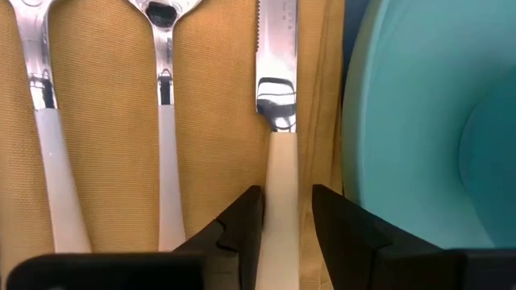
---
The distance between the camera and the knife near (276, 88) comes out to 9 centimeters.
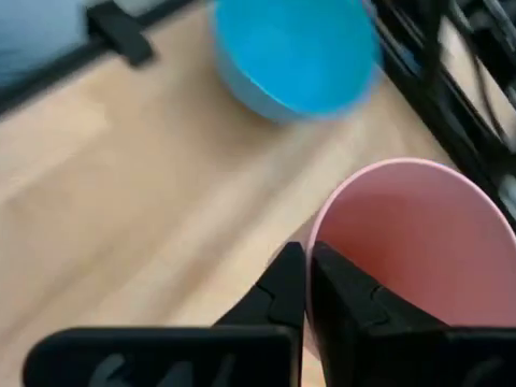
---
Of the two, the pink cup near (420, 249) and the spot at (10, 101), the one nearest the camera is the pink cup near (420, 249).
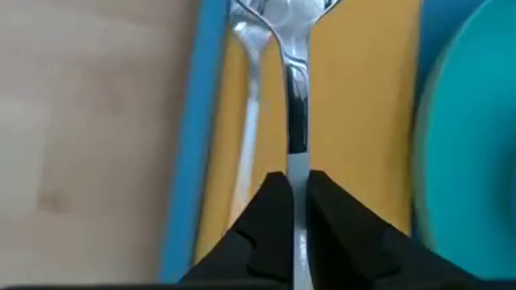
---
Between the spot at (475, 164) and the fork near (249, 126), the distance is 16 centimeters.
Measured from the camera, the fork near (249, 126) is 22 centimeters away.
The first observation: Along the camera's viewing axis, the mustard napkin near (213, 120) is 9 centimeters out.
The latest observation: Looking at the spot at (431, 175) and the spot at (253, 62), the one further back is the spot at (431, 175).
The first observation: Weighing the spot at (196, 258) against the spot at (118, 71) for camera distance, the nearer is the spot at (196, 258).
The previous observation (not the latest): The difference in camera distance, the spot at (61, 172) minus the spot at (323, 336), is 16 centimeters.
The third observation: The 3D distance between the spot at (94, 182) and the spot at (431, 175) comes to 19 centimeters.
